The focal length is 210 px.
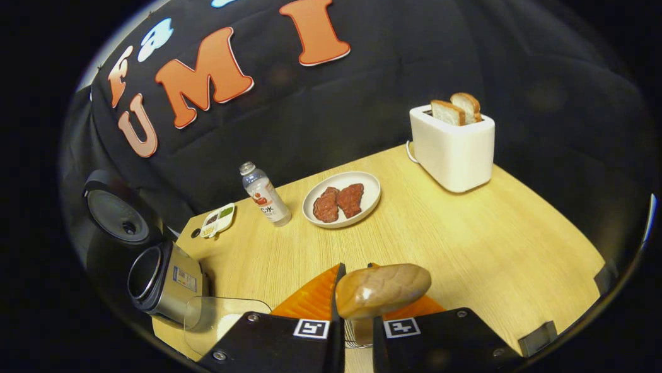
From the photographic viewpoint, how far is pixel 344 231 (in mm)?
413

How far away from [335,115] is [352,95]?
0.088 meters

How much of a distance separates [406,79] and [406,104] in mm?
98

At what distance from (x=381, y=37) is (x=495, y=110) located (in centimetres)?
48.9

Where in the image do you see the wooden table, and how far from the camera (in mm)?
(466,242), 270 mm

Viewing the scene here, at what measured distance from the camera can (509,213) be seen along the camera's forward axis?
10.35 inches

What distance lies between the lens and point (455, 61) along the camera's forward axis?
0.466 metres

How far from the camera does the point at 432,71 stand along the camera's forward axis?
0.499 metres

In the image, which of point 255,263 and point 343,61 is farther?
point 343,61

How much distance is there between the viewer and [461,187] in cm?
34.0

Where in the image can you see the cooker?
(160, 276)

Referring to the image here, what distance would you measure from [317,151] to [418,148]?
33.7 centimetres

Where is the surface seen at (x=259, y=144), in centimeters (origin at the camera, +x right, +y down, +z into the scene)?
(-24.4, -15.7, 63.7)

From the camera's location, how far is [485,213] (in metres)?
0.294

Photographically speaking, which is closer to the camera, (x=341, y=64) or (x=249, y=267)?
(x=249, y=267)

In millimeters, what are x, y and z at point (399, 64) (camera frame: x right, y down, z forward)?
(202, -428, 493)

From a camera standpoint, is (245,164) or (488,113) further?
(488,113)

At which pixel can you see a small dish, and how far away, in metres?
(217, 220), 0.631 metres

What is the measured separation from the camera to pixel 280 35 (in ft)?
1.382

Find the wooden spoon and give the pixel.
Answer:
(383, 288)

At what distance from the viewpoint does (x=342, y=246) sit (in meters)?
0.381

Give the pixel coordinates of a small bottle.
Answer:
(267, 194)
